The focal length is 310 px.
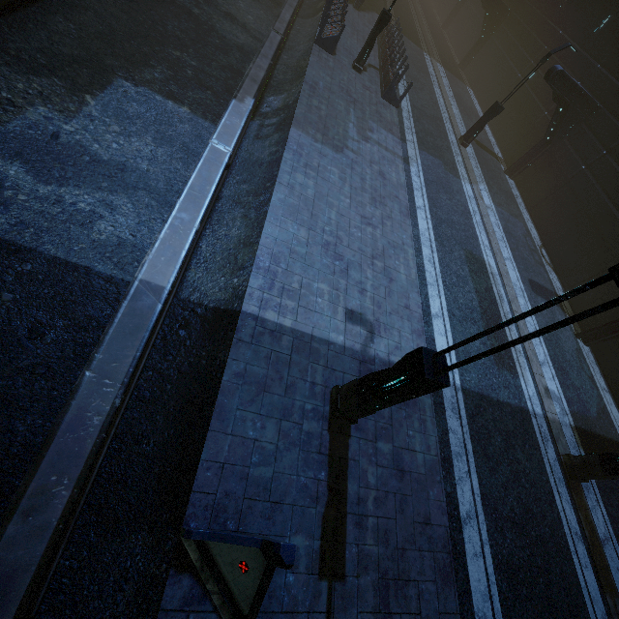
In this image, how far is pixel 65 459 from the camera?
4219 millimetres

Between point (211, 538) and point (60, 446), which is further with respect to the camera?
point (60, 446)

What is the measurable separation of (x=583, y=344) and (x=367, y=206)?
37.1 ft

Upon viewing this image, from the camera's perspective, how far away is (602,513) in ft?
27.8

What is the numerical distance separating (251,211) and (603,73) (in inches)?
869

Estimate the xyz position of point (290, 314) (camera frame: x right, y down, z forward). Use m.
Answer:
(-0.41, 0.11, 6.69)

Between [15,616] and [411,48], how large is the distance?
33501 millimetres

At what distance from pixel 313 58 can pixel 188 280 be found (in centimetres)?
1311

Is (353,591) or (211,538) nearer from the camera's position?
(211,538)

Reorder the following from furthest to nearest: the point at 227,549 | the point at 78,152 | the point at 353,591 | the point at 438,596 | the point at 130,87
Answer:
the point at 130,87
the point at 78,152
the point at 438,596
the point at 353,591
the point at 227,549

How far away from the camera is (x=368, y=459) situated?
5.93m

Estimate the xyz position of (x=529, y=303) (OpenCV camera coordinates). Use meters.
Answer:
(8.94, -0.26, 12.57)

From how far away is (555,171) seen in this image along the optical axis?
17688 mm

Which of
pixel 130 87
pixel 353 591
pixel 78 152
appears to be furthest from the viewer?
pixel 130 87

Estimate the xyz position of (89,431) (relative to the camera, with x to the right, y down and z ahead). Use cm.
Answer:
(-318, 177, 448)

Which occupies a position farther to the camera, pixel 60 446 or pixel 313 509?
pixel 313 509

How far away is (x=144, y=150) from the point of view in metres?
8.35

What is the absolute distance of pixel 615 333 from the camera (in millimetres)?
12328

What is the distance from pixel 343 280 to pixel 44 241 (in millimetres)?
6429

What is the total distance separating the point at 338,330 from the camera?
7.12 meters

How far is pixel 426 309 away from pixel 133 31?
44.1 feet

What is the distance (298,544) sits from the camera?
4.73 meters

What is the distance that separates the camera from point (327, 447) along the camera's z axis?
567 cm
